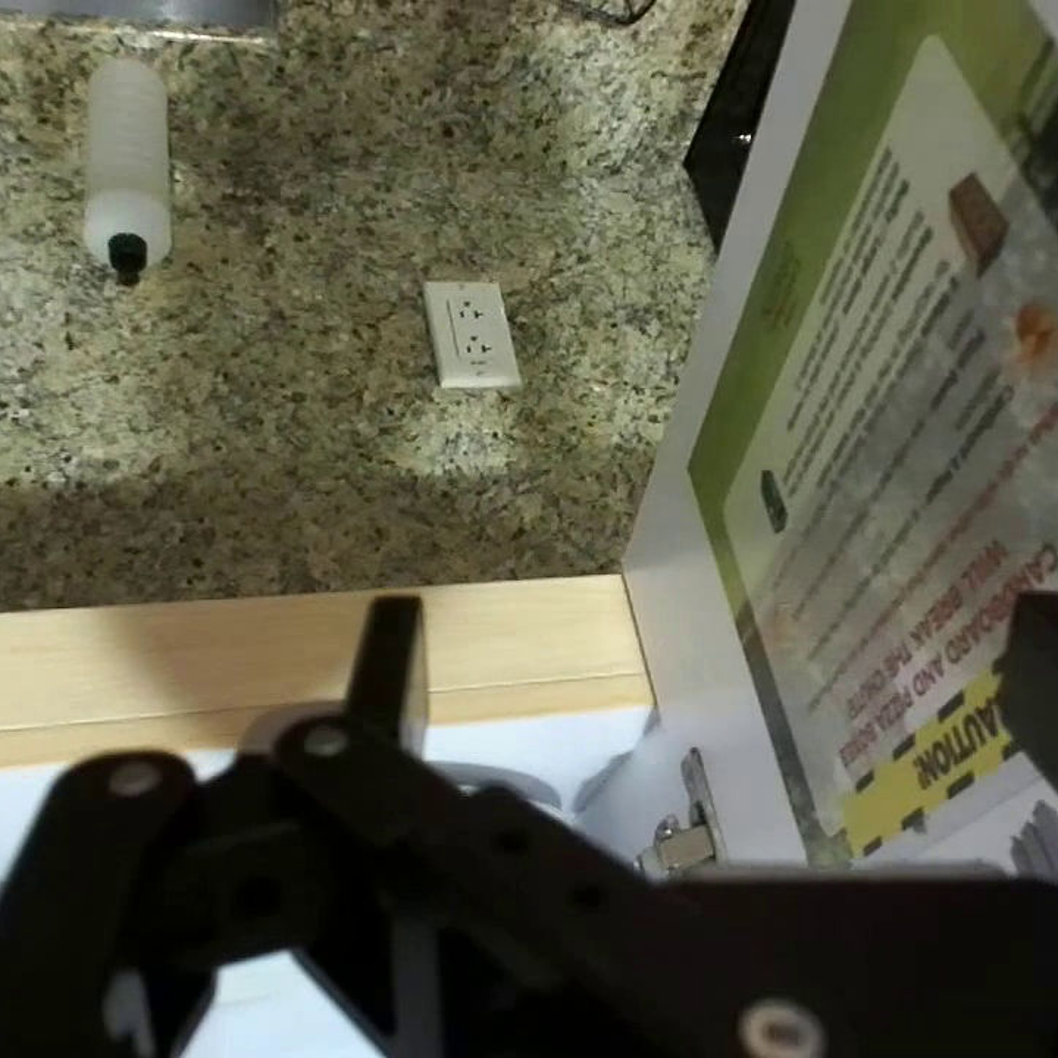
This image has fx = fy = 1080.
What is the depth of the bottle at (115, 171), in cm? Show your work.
True size ≈ 5.7 cm
Endpoints: (87, 171), (168, 171)
Size in the image = 168 - 87 = 81 px
Distance = focal length × true size / size in the image = 1080 × 5.7 / 81 = 76.0 cm
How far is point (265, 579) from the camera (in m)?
0.75
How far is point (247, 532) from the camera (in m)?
0.77
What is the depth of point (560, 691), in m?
0.44
